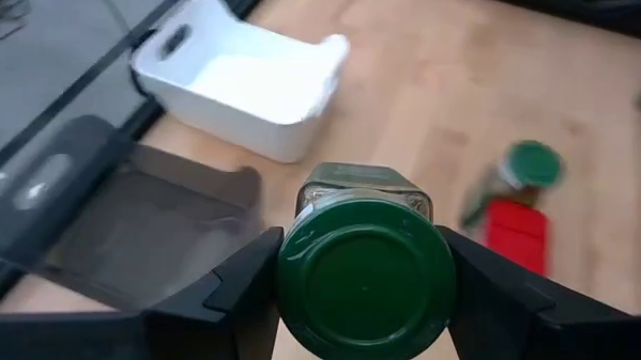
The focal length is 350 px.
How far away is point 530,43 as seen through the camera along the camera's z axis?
1.639 ft

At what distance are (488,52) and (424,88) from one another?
0.124m

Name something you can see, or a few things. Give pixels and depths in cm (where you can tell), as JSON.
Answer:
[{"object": "dark grey bin", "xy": [105, 222], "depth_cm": 35.1}, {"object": "round green-lidded glass jar", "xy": [365, 271]}, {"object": "white bin", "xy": [240, 78], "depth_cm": 45.0}]

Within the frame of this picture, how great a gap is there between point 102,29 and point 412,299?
219.1 cm

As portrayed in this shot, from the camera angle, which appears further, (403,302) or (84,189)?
(84,189)

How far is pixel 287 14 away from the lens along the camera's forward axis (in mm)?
522

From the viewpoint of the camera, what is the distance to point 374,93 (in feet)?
1.462

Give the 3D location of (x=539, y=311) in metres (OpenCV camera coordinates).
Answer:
(0.037, 0.022, 0.058)

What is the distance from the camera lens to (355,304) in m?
0.080

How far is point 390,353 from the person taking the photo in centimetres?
8.1

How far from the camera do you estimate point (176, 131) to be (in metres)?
0.408

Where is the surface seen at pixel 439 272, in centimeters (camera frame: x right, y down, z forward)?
(2.8, 2.2, 8.0)

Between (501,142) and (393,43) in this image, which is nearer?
(501,142)

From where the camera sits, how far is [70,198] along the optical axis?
0.335 metres

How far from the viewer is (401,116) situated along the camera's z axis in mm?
427

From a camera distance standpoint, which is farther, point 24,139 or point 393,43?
point 24,139

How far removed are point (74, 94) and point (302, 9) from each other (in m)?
1.515

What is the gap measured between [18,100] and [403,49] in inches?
70.80
